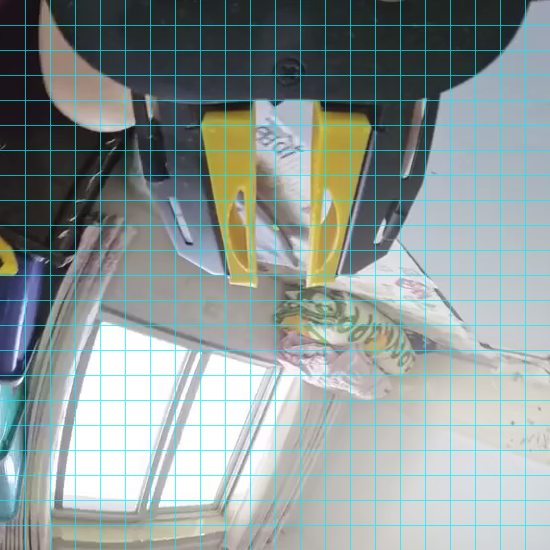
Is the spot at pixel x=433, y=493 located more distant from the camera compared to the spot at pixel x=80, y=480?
Yes.
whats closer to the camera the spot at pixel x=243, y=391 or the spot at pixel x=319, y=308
The spot at pixel x=319, y=308.
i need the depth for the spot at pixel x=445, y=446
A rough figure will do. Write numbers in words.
Seven feet.
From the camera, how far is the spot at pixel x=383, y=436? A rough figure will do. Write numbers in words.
Eight feet.
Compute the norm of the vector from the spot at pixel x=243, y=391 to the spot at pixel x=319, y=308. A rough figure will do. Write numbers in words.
Four feet.
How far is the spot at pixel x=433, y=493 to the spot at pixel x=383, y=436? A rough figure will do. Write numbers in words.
Three feet.
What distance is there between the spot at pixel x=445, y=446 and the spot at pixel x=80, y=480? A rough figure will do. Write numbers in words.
Eleven feet.
